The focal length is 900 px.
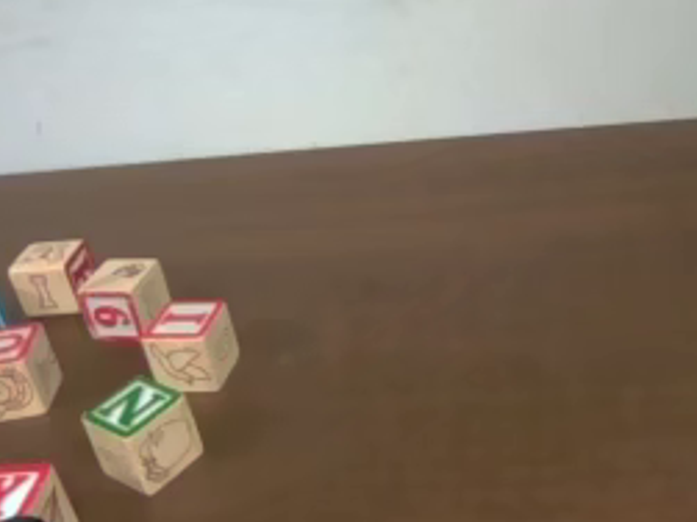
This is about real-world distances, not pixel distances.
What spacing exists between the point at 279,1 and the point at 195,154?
0.435ft

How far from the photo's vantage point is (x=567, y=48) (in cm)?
58.8

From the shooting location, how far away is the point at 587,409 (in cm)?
36.6

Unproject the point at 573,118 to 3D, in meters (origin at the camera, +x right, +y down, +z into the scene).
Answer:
(0.157, -0.100, 0.612)

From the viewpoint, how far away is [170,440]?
372 millimetres

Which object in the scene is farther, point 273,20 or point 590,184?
point 273,20

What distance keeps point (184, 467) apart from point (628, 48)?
1.287 ft

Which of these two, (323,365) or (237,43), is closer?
(323,365)

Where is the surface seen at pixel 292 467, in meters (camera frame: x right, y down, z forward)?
(-0.021, 0.082, 0.370)

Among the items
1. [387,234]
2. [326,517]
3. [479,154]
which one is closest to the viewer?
[326,517]

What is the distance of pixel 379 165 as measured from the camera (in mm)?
610

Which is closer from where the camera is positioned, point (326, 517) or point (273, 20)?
point (326, 517)

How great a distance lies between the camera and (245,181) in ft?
2.04

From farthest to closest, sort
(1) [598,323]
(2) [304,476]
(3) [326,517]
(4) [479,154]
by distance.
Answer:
1. (4) [479,154]
2. (1) [598,323]
3. (2) [304,476]
4. (3) [326,517]

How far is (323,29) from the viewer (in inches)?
23.93

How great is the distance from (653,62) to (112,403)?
1.344ft

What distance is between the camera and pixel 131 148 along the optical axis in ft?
2.22

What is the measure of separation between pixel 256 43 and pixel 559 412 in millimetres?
361

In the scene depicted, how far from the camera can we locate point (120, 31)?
63.3cm

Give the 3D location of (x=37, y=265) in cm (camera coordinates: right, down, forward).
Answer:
(-15.8, 0.2, 49.6)

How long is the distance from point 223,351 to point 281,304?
0.194ft

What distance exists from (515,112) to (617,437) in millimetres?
320

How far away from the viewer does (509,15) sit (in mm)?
582
